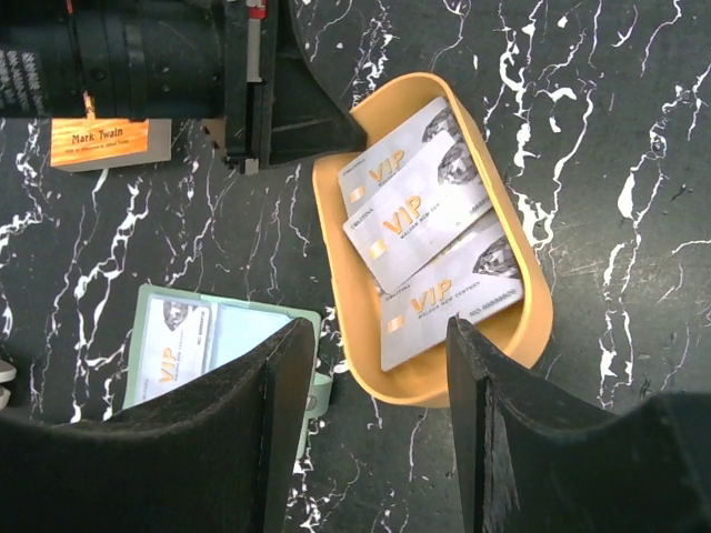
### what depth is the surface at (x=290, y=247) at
Approximately 35.9 centimetres

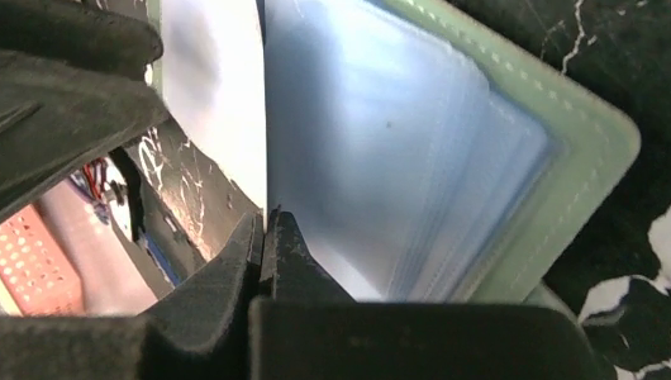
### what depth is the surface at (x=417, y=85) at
Approximately 11.6 centimetres

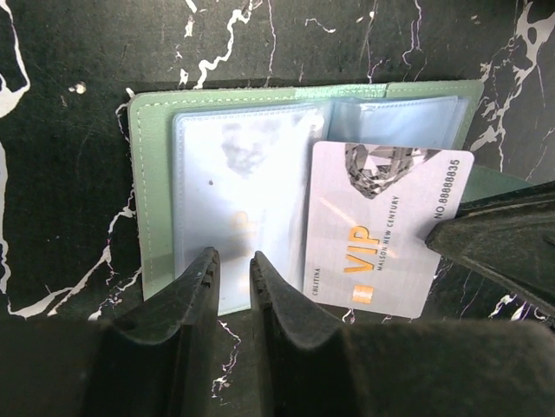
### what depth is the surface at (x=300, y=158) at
Approximately 14.6 centimetres

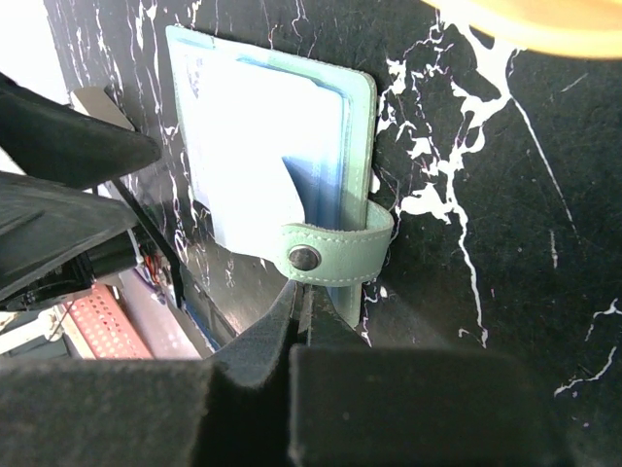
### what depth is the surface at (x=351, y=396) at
Approximately 3.1 centimetres

